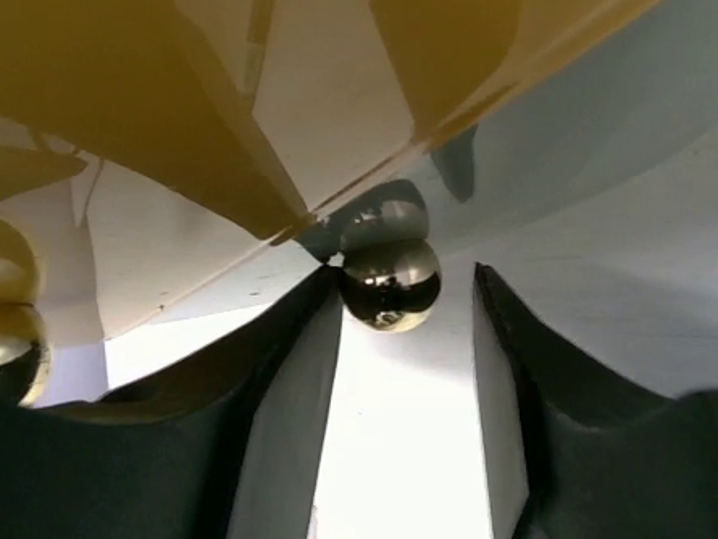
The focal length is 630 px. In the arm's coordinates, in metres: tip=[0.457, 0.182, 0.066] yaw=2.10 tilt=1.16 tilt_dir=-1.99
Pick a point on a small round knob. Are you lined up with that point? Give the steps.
Small round knob: pixel (389, 279)
Spot straight below the gripper: (555, 266)
Offset right in the image ≈ 0.012 m, after correcting for the viewing angle (in raw pixels, the point is left of the landing spot)
Offset up in the image ≈ 0.003 m
Image right, in the arm's axes = (cos(yaw), sin(yaw)) = (cos(2.10), sin(2.10)) = (-0.505, 0.863)
Image up, in the arm's axes = (-sin(yaw), cos(yaw)) = (-0.863, -0.505)
Move = offset right × image right + offset up × image up = 0.012 × (-0.505, 0.863) + 0.003 × (-0.863, -0.505) = (-0.009, 0.009) m
Goal = tip + move = (0.457, 0.182) + (-0.009, 0.009) = (0.448, 0.191) m
Distance to move = √((-0.009)² + 0.009²) = 0.013 m
Lined up (within 0.02 m)? 0.013 < 0.02, so yes
